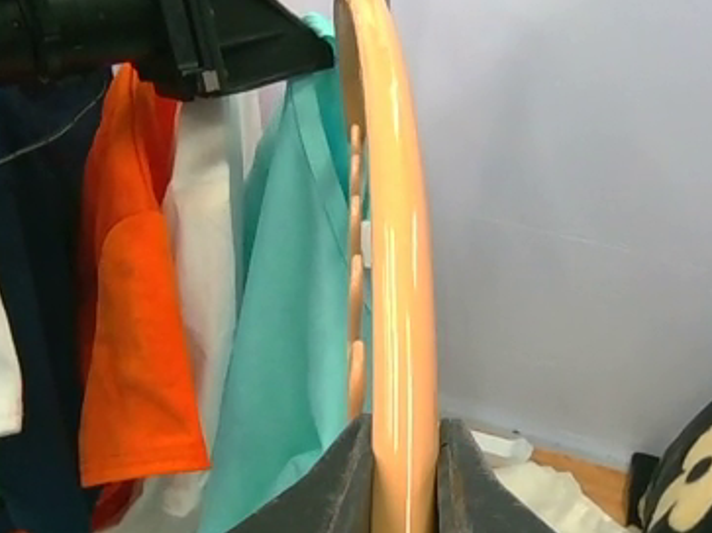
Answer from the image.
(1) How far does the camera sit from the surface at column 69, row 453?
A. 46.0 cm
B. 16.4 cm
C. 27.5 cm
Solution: A. 46.0 cm
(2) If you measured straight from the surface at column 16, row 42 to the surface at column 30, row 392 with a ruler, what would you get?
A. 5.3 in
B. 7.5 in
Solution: B. 7.5 in
